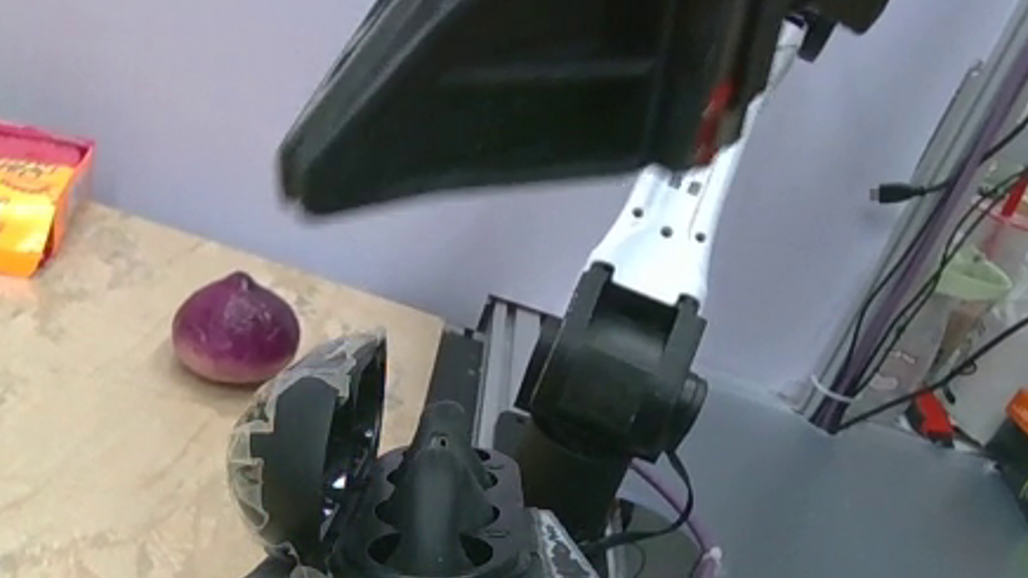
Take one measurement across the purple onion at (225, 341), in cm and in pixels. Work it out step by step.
Actual size ~ 6.8 cm
Endpoints: (193, 374), (275, 292)
Size in the image = sqrt((275 - 193)**2 + (374 - 292)**2) = 116 px
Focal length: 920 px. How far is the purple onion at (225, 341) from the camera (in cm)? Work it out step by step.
Depth = focal length * actual size / size in the image = 920 * 6.8 / 116 = 53.9 cm
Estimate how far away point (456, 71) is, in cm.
18.0
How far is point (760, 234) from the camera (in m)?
0.74
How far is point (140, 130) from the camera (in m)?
0.73
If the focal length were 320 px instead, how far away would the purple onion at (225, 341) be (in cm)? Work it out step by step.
Depth = focal length * actual size / size in the image = 320 * 6.8 / 116 = 18.8 cm
